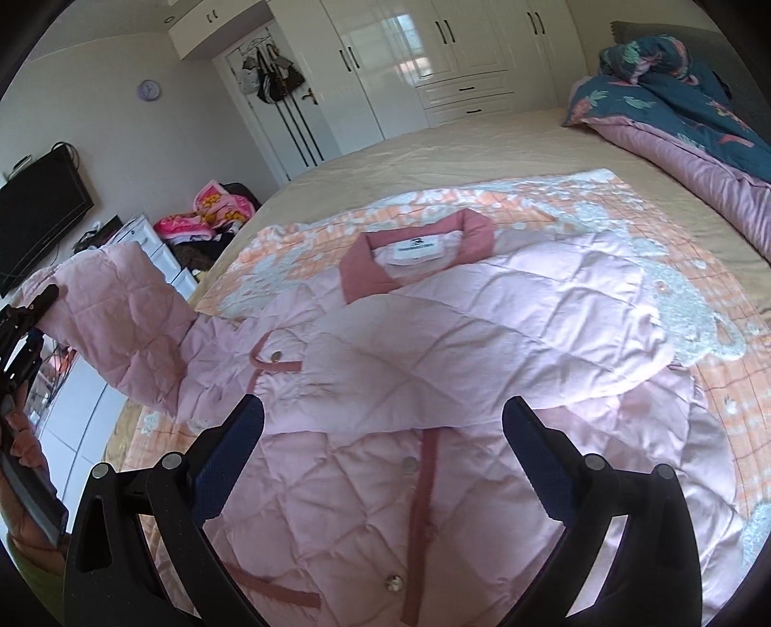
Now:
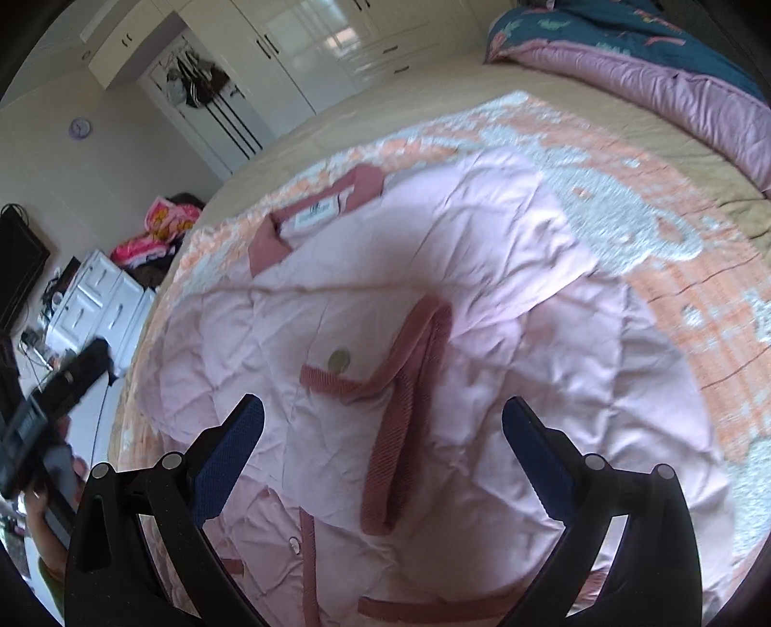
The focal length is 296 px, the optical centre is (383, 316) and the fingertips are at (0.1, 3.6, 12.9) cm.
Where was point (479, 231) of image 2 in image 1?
[603, 317]
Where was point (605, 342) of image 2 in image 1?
[680, 421]
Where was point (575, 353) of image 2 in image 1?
[661, 427]
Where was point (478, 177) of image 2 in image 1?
[598, 263]
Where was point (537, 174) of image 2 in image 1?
[640, 270]
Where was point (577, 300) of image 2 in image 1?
[662, 385]
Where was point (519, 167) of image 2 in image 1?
[627, 259]
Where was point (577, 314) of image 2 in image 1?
[662, 397]
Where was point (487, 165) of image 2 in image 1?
[601, 251]
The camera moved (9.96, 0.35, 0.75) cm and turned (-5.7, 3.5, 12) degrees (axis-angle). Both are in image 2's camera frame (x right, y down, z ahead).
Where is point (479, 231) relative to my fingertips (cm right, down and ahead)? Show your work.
Match in image 1: (603, 317)
Lens distortion: too large to triangulate
Depth ~ 20.8 cm
Right of the camera ~ 7.2 cm
Down from the camera ~ -6.4 cm
From the fingertips = (right, down, depth) - fingertips = (7.2, -6.4, 20.8) - (0.1, 3.6, 12.9) = (7.1, -10.0, 7.9) cm
Between the fingers? no
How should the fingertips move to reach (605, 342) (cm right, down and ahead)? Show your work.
Match in image 1: (680, 421)
Lens distortion: too large to triangulate
Depth ~ 14.0 cm
Right of the camera ~ 13.3 cm
Down from the camera ~ 1.6 cm
From the fingertips = (right, down, depth) - fingertips = (13.3, 1.6, 14.0) - (0.1, 3.6, 12.9) = (13.2, -2.0, 1.1) cm
Between the fingers? no
